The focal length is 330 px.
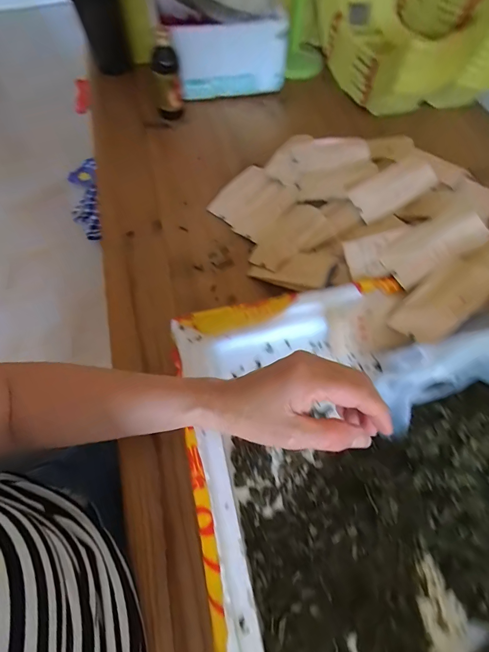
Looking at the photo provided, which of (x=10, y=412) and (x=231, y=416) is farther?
(x=10, y=412)

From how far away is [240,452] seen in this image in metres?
0.320

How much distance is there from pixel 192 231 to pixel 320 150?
0.220m

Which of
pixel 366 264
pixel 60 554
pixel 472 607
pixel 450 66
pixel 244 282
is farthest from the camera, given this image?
pixel 450 66

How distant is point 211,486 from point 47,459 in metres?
0.213

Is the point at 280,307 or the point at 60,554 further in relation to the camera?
the point at 280,307

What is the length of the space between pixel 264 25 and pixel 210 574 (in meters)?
0.732

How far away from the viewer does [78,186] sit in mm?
1254

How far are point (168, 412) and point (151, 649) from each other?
0.203 m

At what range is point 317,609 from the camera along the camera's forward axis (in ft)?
0.875

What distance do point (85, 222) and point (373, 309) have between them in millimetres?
1110

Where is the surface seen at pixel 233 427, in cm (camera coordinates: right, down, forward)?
(-0.8, 7.7, 25.3)

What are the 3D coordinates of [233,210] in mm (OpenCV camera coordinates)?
(-17, -170, 490)

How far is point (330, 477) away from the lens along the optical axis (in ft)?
1.029

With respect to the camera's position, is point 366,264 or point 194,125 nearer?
point 366,264

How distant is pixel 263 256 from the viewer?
0.450m

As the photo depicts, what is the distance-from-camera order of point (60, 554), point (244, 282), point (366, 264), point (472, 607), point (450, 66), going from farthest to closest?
point (450, 66), point (244, 282), point (366, 264), point (472, 607), point (60, 554)

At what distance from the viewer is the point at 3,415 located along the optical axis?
273mm

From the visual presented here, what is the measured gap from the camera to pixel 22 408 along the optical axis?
0.277 metres

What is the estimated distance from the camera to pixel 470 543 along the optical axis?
0.273 meters

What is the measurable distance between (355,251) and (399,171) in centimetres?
14.1

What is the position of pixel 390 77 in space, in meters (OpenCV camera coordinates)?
(0.231, -0.393, 0.527)

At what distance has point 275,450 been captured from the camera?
0.326 meters
